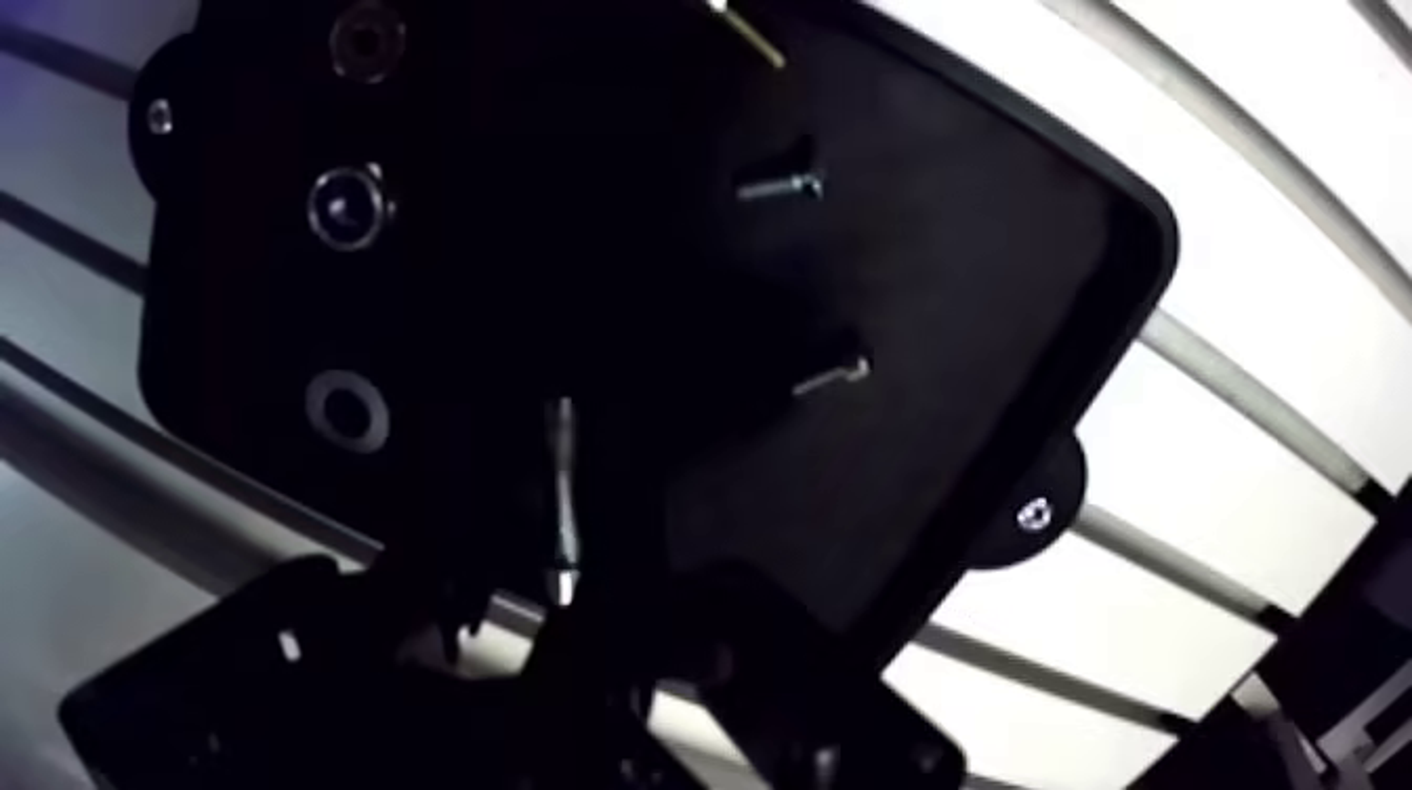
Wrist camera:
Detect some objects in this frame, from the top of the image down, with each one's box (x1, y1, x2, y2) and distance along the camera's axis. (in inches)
- silver metal screw: [147, 99, 174, 137]; 5.7 in
- silver metal screw: [307, 164, 395, 252]; 6.0 in
- silver metal screw: [735, 172, 824, 202]; 5.7 in
- metal washer: [305, 370, 391, 454]; 7.0 in
- silver metal screw: [1017, 496, 1053, 534]; 6.9 in

